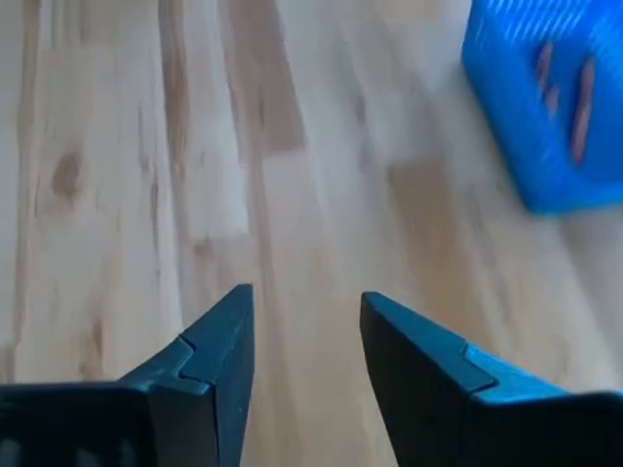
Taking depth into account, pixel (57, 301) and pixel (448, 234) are 22.8 cm apart.
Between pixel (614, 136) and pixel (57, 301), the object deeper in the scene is pixel (614, 136).
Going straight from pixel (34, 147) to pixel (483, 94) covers 29.2 cm.
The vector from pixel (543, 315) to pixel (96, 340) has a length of 24.5 cm.
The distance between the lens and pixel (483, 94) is 27.8 cm.
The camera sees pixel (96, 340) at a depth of 22.1 cm.
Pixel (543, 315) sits 24.1 cm from the camera.
